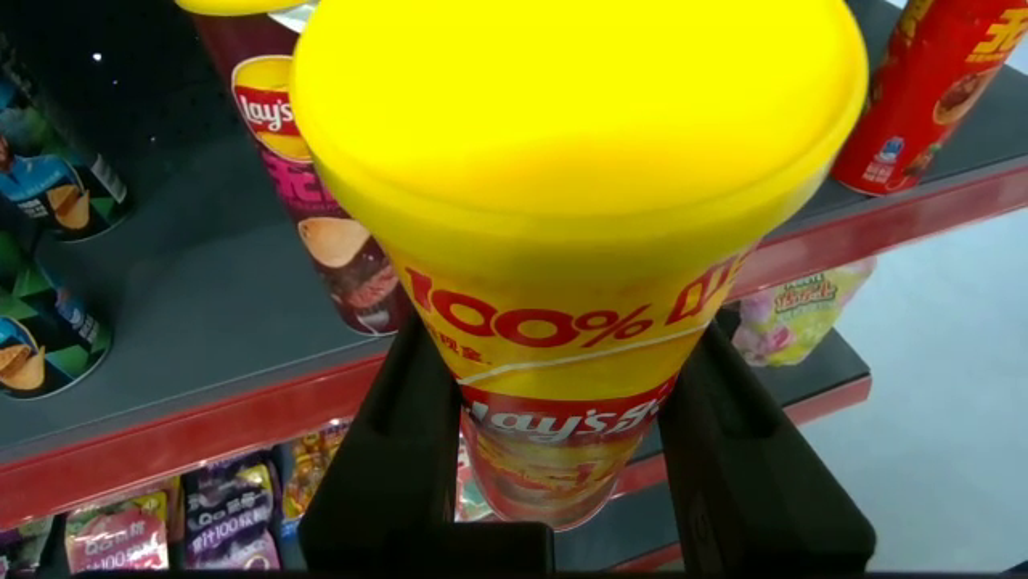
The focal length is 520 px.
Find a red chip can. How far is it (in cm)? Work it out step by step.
Pixel: (954, 37)
Edge pixels: (884, 58), (966, 113)
Size in pixels = √((966 − 884)² + (113 − 58)²) = 99 px
Real size ≈ 6.3 cm
Depth = focal length × real size / size in pixels = 520 × 6.3 / 99 = 33.1 cm
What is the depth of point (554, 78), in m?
0.052
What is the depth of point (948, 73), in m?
0.327
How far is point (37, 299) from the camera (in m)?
0.297
